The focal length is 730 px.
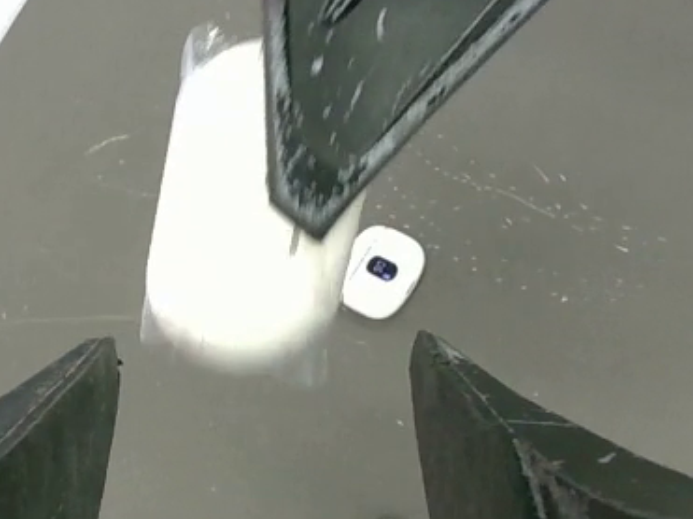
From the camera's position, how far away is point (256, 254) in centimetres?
13.4

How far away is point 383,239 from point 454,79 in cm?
31.1

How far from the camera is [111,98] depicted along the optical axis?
0.597 meters

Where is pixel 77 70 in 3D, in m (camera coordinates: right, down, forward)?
(-0.240, -0.169, 0.626)

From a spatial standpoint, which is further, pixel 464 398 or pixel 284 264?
pixel 284 264

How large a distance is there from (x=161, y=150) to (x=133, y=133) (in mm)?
37

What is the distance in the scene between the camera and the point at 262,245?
0.134m

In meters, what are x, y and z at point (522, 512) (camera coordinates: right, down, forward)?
(0.020, 0.029, 0.087)

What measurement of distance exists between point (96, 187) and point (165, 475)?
24.0 cm

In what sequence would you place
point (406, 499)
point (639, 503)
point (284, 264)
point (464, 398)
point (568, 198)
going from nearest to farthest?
point (639, 503) → point (464, 398) → point (284, 264) → point (406, 499) → point (568, 198)

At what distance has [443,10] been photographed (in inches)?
4.83

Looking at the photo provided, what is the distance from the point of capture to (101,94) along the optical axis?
0.602m

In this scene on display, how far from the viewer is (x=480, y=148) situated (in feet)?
1.538

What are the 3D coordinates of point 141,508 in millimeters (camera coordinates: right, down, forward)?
(-126, 153, 433)

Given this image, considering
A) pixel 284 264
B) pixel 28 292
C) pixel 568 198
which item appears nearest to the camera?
pixel 284 264

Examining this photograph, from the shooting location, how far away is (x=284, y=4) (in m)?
0.119

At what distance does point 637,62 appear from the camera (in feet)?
1.514

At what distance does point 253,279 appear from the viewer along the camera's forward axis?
5.34 inches

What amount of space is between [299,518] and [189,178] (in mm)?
313

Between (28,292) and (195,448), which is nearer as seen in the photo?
(195,448)

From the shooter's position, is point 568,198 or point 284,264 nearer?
point 284,264

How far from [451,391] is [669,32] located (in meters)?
0.419

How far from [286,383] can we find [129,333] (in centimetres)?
12.6
